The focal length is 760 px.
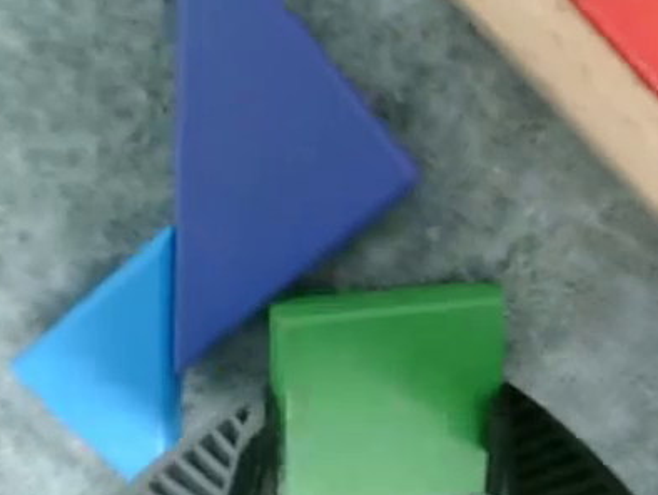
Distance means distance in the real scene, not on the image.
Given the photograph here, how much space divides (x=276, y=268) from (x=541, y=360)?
0.046m

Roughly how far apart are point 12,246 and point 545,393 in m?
0.087

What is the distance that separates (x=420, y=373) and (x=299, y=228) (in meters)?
0.028

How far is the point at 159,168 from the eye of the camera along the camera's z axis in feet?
0.368

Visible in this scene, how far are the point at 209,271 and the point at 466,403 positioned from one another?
4.3 centimetres

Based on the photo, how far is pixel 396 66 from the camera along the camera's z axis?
0.344 ft

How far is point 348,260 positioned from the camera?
11.5 cm

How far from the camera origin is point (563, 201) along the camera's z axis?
0.364 feet

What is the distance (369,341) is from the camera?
0.354 feet

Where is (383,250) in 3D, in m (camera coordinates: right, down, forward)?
(0.008, 0.000, 0.115)

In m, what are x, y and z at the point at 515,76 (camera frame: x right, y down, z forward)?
(0.026, -0.024, 0.105)

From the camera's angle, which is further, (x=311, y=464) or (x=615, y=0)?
(x=311, y=464)

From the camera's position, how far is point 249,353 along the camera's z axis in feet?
0.396

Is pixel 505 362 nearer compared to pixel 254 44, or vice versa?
pixel 254 44

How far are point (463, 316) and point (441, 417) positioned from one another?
0.65 inches

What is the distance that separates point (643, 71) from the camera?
96mm

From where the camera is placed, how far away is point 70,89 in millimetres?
109

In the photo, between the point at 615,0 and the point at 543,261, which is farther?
the point at 543,261

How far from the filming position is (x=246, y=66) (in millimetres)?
99

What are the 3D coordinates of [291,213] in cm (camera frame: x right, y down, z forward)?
(-0.5, -0.5, 10.4)

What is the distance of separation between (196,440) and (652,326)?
0.235 feet
